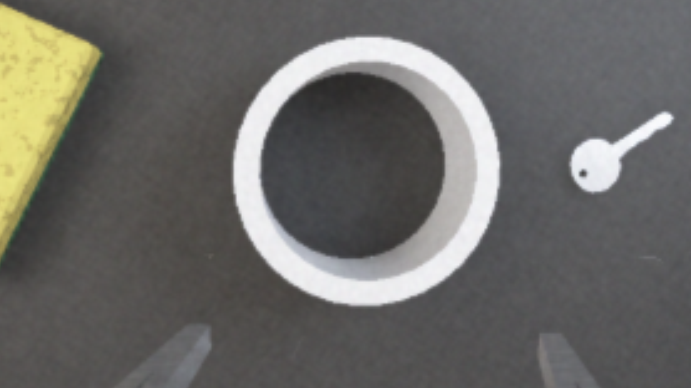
The side offset from the fingertips to the roll of tape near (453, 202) works out to 1.7 cm to the right.
The left-right offset of the key near (607, 155) with respect to the end effector is 8.5 cm to the right.
Relative to the end effector, pixel (540, 279) falls on the right.
Only counting the approach direction, the roll of tape is forward of the fingertip plane by 15.6 cm.
